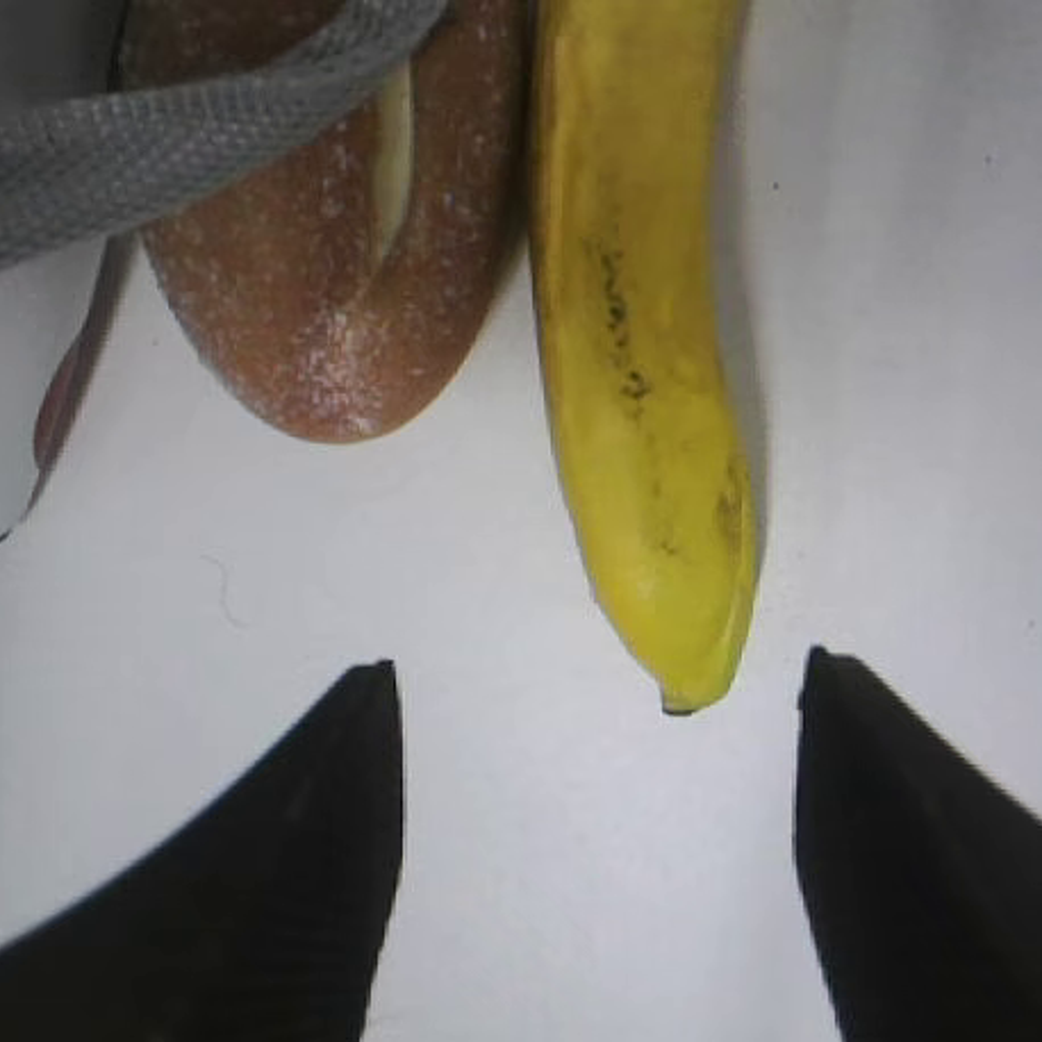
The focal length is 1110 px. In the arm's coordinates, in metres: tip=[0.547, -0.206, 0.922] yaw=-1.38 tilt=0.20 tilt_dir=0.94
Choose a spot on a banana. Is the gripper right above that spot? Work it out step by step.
Banana: pixel (647, 342)
Spot straight below the gripper: (654, 508)
Gap right in the picture ≈ -0.001 m
Gap up in the picture ≈ 0.031 m
Picture right, in the arm's axes = (cos(yaw), sin(yaw)) = (cos(-1.38), sin(-1.38)) = (0.190, -0.982)
Picture up, in the arm's axes = (-sin(yaw), cos(yaw)) = (0.982, 0.190)
Move = gap right * picture right + gap up * picture up = -0.001 * (0.190, -0.982) + 0.031 * (0.982, 0.190) = (0.030, 0.007) m
Target = tip + move = (0.547, -0.206) + (0.030, 0.007) = (0.577, -0.199) m
Distance to move = sqrt(0.030^2 + 0.007^2) = 0.031 m
Lined up (within 0.02 m)? 0.031 >= 0.02, so no
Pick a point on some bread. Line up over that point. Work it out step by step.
Bread: pixel (331, 253)
Spot straight below the gripper: (654, 508)
Gap right in the picture ≈ -0.053 m
Gap up in the picture ≈ 0.047 m
Picture right, in the arm's axes = (cos(yaw), sin(yaw)) = (cos(-1.38), sin(-1.38)) = (0.190, -0.982)
Picture up, in the arm's axes = (-sin(yaw), cos(yaw)) = (0.982, 0.190)
Move = gap right * picture right + gap up * picture up = -0.053 * (0.190, -0.982) + 0.047 * (0.982, 0.190) = (0.036, 0.061) m
Target = tip + move = (0.547, -0.206) + (0.036, 0.061) = (0.583, -0.145) m
Distance to move = sqrt(0.036^2 + 0.061^2) = 0.071 m
Lined up before moving (within 0.02 m)? 0.071 >= 0.02, so no
